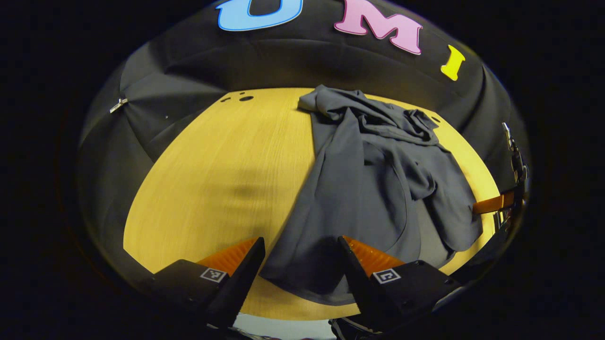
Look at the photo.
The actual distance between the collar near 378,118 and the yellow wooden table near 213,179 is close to 14.5 inches.
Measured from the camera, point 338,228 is 6.4 inches away.
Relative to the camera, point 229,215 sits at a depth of 7.0 inches.
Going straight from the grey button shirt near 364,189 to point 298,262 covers 5.5 inches.
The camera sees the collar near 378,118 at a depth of 11.8 inches.
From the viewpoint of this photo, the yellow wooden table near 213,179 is 8.5 inches away.
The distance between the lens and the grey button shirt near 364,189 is 8.0 inches.
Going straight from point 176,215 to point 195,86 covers 24.4 inches.
